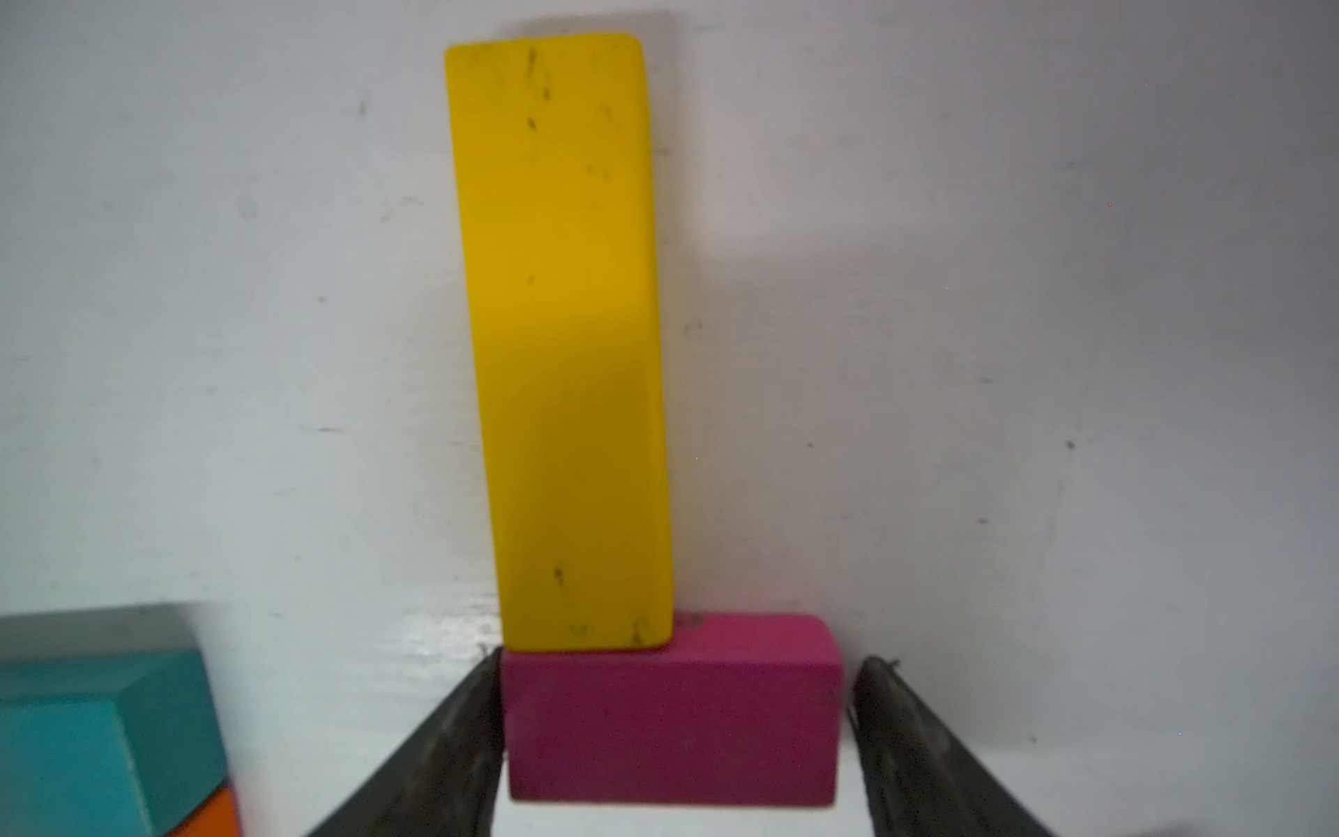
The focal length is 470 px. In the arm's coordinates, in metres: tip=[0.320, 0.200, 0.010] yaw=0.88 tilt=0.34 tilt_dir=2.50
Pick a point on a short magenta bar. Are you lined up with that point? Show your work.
Short magenta bar: at (673, 713)
Spot straight below the gripper: (692, 689)
Error right in the image: about -0.003 m
Error up in the image: about 0.002 m
Image right, in the arm's axes = (cos(yaw), sin(yaw)) = (cos(0.88), sin(0.88)) = (0.637, 0.771)
Image up, in the arm's axes = (-sin(yaw), cos(yaw)) = (-0.771, 0.637)
Move = error right * image right + error up * image up = -0.003 * (0.637, 0.771) + 0.002 * (-0.771, 0.637) = (-0.003, -0.001) m
Goal = tip + move = (0.320, 0.200) + (-0.003, -0.001) = (0.317, 0.199) m
Length of the move = sqrt((-0.003)^2 + (-0.001)^2) = 0.003 m
Lined up (within 0.02 m)? 0.003 < 0.02, so yes
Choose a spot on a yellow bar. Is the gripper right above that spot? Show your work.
Yellow bar: at (566, 341)
Spot straight below the gripper: (692, 689)
Error right in the image: about -0.022 m
Error up in the image: about 0.064 m
Image right, in the arm's axes = (cos(yaw), sin(yaw)) = (cos(0.88), sin(0.88)) = (0.637, 0.771)
Image up, in the arm's axes = (-sin(yaw), cos(yaw)) = (-0.771, 0.637)
Move = error right * image right + error up * image up = -0.022 * (0.637, 0.771) + 0.064 * (-0.771, 0.637) = (-0.063, 0.024) m
Goal = tip + move = (0.320, 0.200) + (-0.063, 0.024) = (0.257, 0.224) m
Length of the move = sqrt((-0.063)^2 + 0.024^2) = 0.067 m
Lined up (within 0.02 m)? 0.067 >= 0.02, so no
